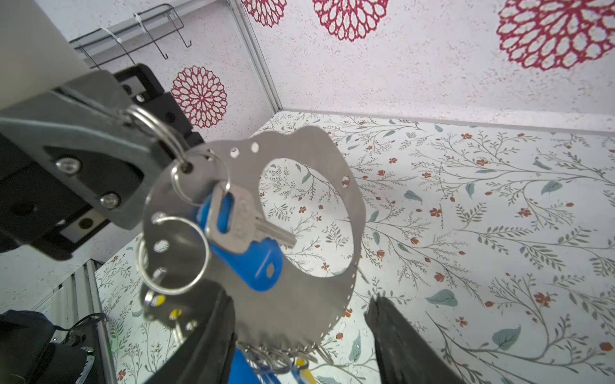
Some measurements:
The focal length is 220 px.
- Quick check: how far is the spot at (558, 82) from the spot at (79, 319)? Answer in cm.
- The estimated distance from the spot at (79, 319) to the spot at (558, 82) is 99.0 cm.
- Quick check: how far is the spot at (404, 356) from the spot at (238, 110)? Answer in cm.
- The estimated distance from the spot at (238, 110) to the spot at (404, 356) is 82.2 cm.
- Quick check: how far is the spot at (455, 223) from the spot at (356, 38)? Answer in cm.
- The estimated distance from the spot at (356, 38) to the spot at (455, 223) is 45.3 cm.
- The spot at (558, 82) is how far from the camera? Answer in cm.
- The distance from the camera to the spot at (558, 82) is 36.9 cm.
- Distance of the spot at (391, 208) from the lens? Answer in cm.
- Looking through the camera, the spot at (391, 208) is about 37.6 cm away.
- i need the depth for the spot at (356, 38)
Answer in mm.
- The spot at (356, 38) lies at roughly 526 mm from the camera.
